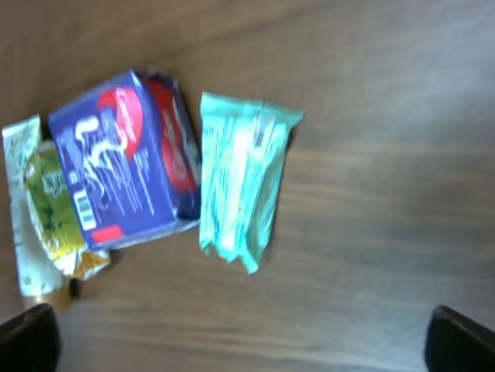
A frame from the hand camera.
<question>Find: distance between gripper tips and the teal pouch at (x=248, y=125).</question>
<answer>21.9 cm.</answer>
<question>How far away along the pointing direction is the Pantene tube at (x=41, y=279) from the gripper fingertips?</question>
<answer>26.5 cm.</answer>
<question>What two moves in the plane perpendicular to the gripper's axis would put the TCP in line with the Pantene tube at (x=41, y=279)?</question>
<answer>Left 21.3 cm and down 19.7 cm.</answer>
